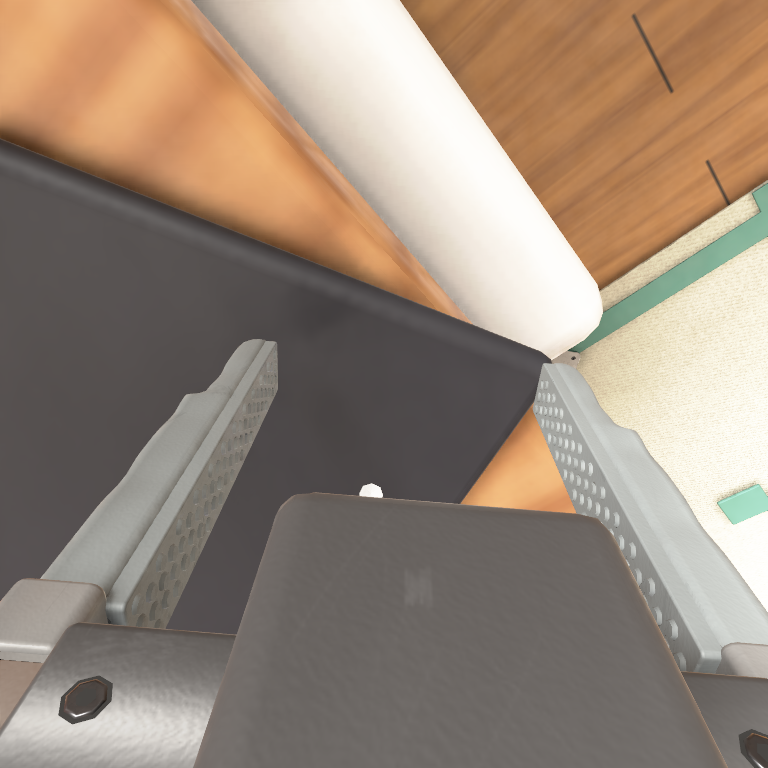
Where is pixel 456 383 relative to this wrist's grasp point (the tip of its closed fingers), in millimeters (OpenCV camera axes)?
(19, 2, 30)

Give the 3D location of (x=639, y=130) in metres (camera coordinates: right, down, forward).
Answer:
(0.405, -0.402, 0.853)

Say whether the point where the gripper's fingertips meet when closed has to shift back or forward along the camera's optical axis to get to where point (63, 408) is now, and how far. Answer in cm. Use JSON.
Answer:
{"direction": "forward", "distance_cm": 4.0}

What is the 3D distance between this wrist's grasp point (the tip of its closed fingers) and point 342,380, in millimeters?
38

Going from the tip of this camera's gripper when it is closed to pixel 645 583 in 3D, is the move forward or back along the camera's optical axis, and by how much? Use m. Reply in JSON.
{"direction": "back", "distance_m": 0.077}

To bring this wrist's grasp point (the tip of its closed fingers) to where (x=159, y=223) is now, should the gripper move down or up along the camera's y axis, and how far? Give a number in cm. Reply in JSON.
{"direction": "up", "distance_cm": 4.8}

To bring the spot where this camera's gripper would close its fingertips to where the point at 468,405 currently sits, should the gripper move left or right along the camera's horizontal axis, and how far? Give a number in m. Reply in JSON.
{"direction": "right", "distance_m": 0.025}

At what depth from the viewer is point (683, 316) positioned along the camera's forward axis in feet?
3.356

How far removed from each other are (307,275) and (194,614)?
20.7 centimetres

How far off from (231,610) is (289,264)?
19.8cm

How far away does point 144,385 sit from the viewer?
20.2cm

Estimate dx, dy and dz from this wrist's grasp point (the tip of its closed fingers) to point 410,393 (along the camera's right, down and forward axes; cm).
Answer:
(0.3, 0.6, 3.3)

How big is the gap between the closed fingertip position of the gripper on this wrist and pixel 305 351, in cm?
4.3

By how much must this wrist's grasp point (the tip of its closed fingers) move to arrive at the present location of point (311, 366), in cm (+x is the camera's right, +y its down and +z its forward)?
(-3.4, -0.4, 2.7)

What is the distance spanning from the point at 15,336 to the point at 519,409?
0.606 feet

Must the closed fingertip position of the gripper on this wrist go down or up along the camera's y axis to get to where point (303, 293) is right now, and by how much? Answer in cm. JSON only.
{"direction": "up", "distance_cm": 2.8}

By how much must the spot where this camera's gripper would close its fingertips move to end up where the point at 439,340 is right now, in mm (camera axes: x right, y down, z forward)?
(12, -13, 20)

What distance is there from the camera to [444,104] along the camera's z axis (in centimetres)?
21.2

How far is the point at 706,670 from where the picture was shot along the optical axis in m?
0.077

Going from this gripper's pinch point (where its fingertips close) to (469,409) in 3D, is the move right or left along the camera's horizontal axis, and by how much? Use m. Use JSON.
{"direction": "right", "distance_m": 0.025}
